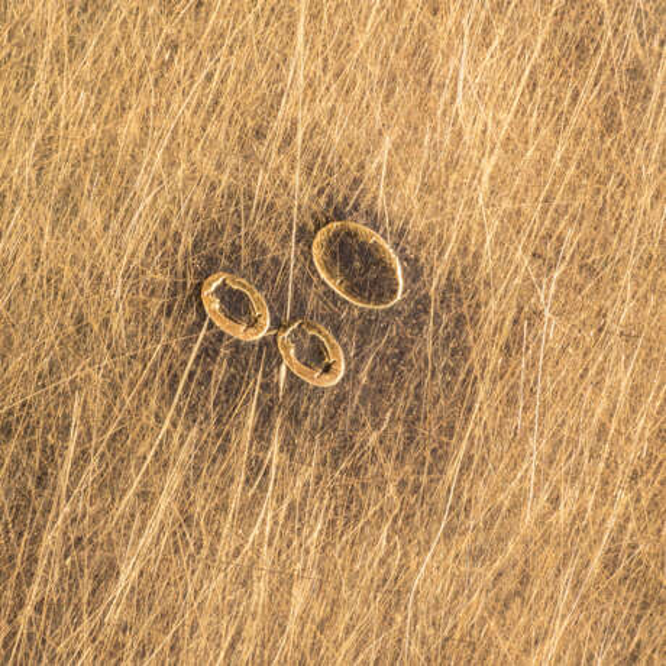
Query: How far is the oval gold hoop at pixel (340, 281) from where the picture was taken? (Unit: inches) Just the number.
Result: 10.1
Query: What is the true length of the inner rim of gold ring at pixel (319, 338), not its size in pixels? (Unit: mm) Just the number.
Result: 16
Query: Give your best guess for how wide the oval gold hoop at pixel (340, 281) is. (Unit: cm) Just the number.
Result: 1.9
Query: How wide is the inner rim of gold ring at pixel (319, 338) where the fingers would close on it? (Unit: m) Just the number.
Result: 0.010
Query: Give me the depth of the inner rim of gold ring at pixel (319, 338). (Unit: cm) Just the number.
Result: 25.6
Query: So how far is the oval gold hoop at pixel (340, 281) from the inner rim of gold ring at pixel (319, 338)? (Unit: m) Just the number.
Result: 0.016
